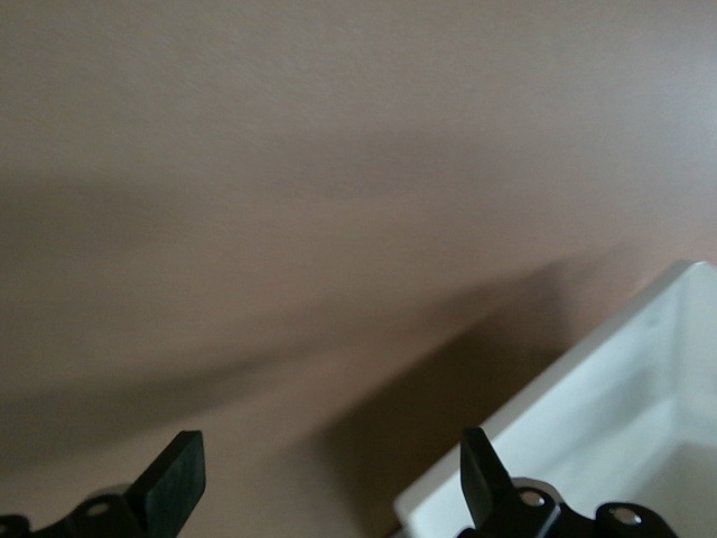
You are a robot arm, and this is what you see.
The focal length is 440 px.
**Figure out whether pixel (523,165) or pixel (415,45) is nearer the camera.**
Pixel (415,45)

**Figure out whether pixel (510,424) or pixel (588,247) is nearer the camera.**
Pixel (510,424)

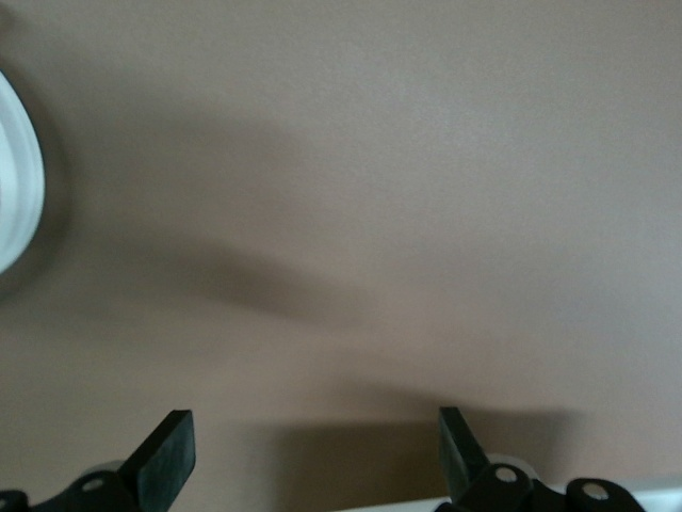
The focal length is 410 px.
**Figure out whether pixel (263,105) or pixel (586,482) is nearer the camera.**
Pixel (586,482)

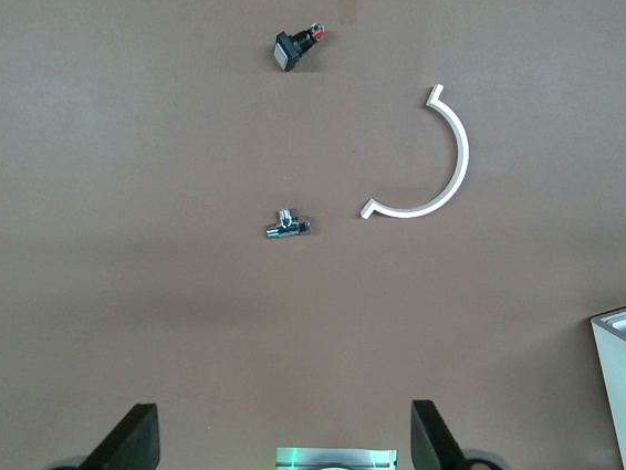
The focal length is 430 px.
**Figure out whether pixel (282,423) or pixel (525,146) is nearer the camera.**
Pixel (525,146)

